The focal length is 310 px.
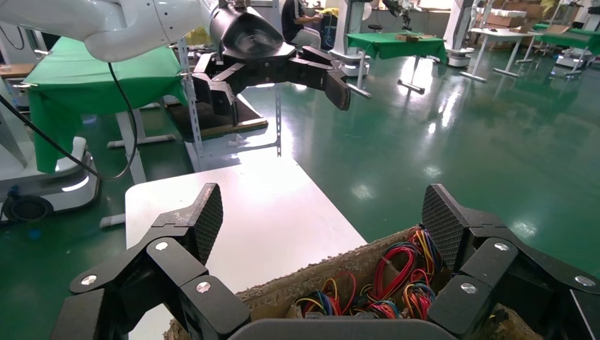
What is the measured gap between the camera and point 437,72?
4.442 m

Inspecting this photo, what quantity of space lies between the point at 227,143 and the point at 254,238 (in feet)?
3.409

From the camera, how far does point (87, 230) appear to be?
159.4 cm

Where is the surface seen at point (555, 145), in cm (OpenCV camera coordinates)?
(222.7, -24.4, 269.0)

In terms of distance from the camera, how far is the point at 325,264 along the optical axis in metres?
0.413

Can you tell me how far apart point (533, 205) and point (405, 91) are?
2.096m

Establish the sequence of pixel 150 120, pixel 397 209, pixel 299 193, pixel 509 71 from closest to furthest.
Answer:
pixel 299 193 < pixel 397 209 < pixel 150 120 < pixel 509 71

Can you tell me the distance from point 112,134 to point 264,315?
2.592 metres

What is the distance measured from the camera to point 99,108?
117.6cm

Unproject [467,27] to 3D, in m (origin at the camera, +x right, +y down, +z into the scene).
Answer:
(2.422, -2.140, 4.487)

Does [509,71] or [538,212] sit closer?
[538,212]

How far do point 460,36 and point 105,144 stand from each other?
4.810 metres

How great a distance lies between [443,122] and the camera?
2.997 m

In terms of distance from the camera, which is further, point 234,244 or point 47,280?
point 47,280

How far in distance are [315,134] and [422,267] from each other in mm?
2286

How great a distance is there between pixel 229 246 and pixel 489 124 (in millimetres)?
3077

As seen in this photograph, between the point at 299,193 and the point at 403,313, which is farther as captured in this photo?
the point at 299,193

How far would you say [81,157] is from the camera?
64.96 inches

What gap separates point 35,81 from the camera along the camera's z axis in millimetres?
1091

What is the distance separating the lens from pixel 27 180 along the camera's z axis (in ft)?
4.967

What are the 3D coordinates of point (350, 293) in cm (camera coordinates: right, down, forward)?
(6.7, 16.6, 42.5)

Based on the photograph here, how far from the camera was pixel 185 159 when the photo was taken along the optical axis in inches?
86.03

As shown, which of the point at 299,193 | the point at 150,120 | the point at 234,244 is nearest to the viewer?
the point at 234,244
